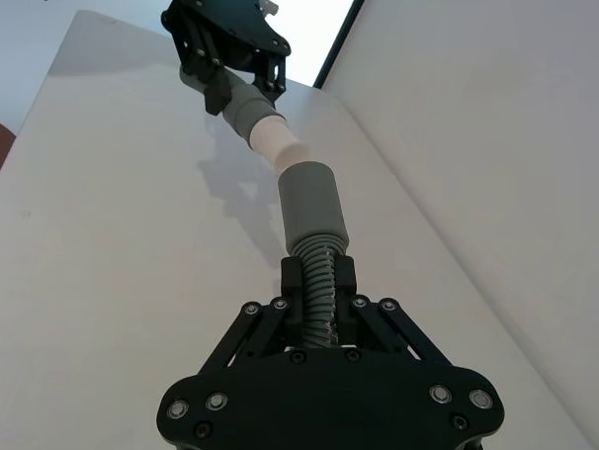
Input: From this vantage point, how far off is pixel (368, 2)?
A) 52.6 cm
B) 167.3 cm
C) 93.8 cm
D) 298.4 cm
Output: C)
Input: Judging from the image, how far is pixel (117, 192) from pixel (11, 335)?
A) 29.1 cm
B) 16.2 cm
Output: B)
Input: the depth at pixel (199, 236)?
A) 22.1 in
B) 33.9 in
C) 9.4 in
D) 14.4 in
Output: D)
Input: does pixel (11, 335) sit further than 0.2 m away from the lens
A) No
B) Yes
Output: B)
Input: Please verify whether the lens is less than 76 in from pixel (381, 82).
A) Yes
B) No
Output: A)
